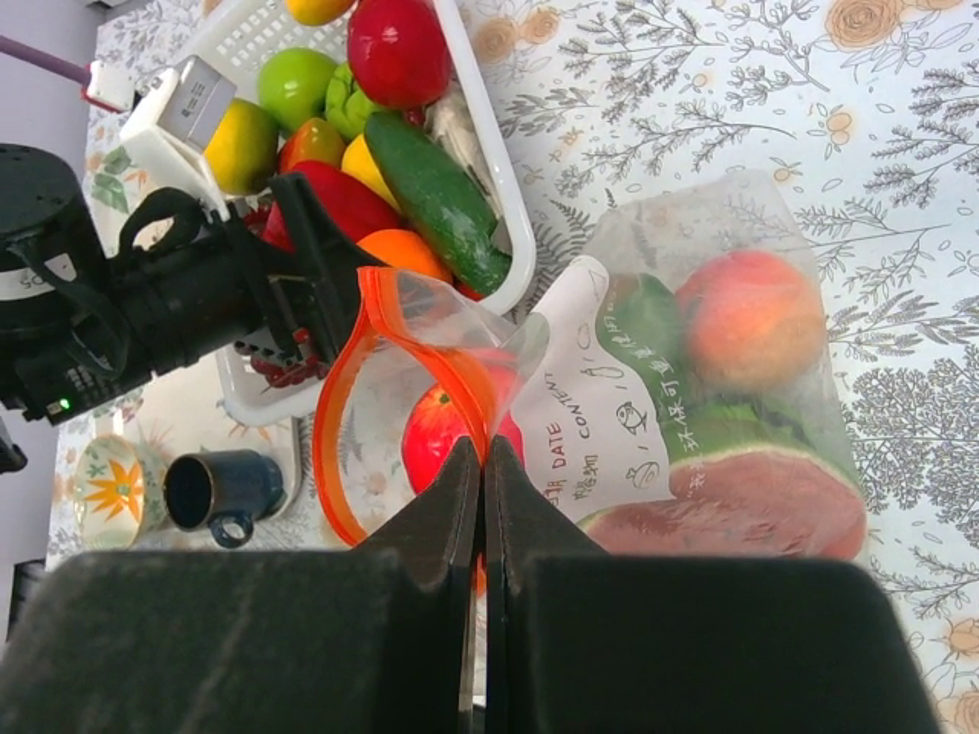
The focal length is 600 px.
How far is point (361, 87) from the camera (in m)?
0.417
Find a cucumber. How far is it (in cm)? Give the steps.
Location: (444, 202)
Edges: (411, 221), (467, 176)
Apparent size = √((467 - 411)² + (221 - 176)²) = 72 px
Real size ≈ 4.5 cm
Distance = focal length × real size / apparent size = 600 × 4.5 / 72 = 37.5 cm
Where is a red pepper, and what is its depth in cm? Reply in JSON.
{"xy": [352, 205], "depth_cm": 41.4}
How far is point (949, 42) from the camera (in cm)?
34.2
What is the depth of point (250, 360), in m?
0.459
